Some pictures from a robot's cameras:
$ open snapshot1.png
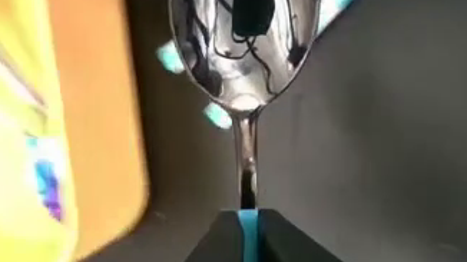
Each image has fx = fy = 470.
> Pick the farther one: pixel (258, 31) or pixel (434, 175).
Pixel (434, 175) sits farther back.
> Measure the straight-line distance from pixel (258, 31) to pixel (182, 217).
roughly 155 millimetres
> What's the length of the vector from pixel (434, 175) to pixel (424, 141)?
approx 15 millimetres
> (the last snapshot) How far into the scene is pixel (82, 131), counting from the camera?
192 millimetres or so.
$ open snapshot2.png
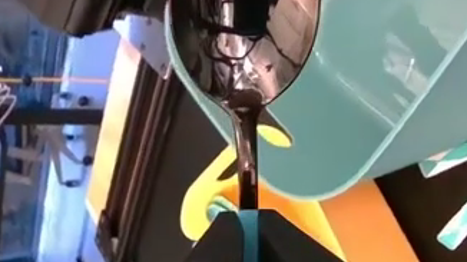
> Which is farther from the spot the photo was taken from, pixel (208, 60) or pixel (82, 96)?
Pixel (82, 96) is more distant.
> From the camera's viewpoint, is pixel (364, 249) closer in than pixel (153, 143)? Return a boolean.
True
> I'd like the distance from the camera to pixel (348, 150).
Looks like 271 millimetres.
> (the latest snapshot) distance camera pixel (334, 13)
338 millimetres from the camera.
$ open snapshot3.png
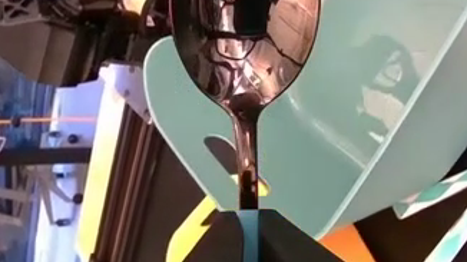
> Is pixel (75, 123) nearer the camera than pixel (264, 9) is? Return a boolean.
False
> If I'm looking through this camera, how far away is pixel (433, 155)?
Around 235 millimetres.
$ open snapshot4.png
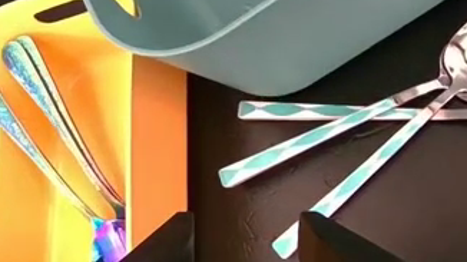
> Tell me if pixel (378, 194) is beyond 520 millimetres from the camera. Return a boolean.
False
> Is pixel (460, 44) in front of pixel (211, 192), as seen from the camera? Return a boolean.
True
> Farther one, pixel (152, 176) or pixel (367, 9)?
Pixel (152, 176) sits farther back.
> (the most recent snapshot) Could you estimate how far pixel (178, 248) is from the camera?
I'd estimate 82 millimetres.
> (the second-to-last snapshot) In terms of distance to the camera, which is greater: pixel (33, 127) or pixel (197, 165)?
The more distant is pixel (33, 127).
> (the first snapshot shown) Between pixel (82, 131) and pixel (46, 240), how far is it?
Around 101 millimetres.
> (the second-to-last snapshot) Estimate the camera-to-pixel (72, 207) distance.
2935 millimetres or so.
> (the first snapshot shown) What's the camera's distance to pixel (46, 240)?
The camera is 257 millimetres from pixel (46, 240).
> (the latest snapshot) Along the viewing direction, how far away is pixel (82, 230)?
About 314 millimetres from the camera.
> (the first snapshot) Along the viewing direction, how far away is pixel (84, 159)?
Approximately 187 millimetres.
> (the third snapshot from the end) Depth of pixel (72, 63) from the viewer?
Roughly 2930 millimetres.
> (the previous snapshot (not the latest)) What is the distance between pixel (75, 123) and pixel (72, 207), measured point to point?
Somewhere around 624 millimetres.
